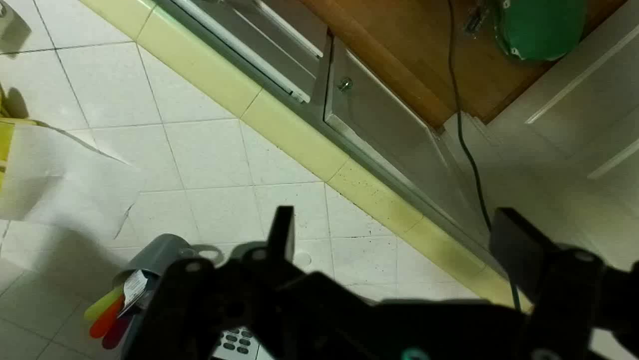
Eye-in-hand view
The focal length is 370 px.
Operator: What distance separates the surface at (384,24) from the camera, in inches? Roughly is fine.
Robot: About 50 in.
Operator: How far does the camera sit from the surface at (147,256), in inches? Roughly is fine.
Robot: Estimated at 22 in.
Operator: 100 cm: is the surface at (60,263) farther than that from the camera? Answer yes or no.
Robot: no
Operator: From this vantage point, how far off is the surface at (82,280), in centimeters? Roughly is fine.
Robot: 68 cm.
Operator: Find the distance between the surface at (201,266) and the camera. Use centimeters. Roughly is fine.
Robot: Estimated at 11 cm.
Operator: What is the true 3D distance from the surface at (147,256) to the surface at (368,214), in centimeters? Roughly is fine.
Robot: Around 34 cm.
